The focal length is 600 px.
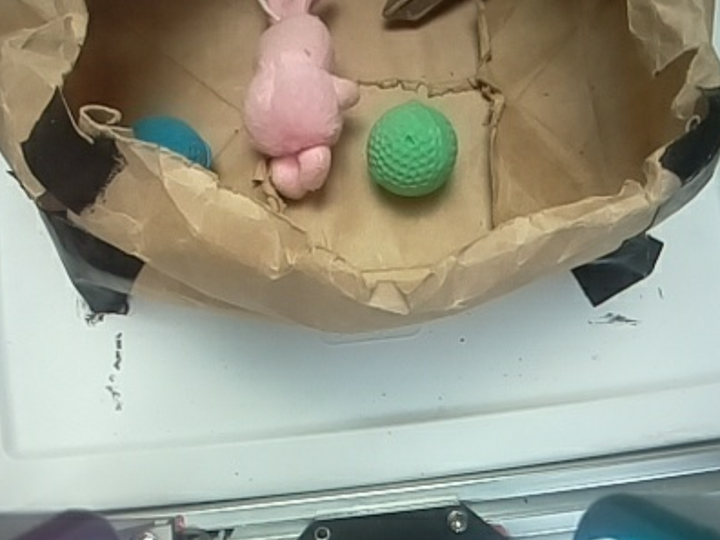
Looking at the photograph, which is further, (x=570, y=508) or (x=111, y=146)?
(x=570, y=508)

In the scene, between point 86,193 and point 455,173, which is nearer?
point 86,193

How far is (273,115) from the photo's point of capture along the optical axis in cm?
25.5

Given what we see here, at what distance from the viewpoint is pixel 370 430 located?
0.270m

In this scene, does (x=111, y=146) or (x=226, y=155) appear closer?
(x=111, y=146)

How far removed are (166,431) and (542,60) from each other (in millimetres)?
252

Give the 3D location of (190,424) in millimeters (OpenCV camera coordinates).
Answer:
(-79, 71, 269)

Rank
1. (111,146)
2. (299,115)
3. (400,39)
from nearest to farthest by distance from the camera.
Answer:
1. (111,146)
2. (299,115)
3. (400,39)

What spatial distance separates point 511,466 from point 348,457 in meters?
0.075

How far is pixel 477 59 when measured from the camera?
0.304m

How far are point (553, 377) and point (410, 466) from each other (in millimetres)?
78

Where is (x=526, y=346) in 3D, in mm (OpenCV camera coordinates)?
(77, 35, 279)

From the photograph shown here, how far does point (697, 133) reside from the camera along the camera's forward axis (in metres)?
0.166

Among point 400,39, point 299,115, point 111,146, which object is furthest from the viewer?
point 400,39

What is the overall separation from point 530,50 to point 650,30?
96 millimetres

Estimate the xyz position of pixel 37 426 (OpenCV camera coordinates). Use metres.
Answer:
(-0.153, 0.073, 0.267)

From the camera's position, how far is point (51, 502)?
0.261 m

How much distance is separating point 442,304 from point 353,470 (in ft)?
0.449

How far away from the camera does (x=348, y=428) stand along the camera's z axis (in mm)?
270

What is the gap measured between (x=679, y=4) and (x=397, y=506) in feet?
0.725

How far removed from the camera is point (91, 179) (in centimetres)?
16.9

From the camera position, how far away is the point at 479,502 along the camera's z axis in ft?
0.873

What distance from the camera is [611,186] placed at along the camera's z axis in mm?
290
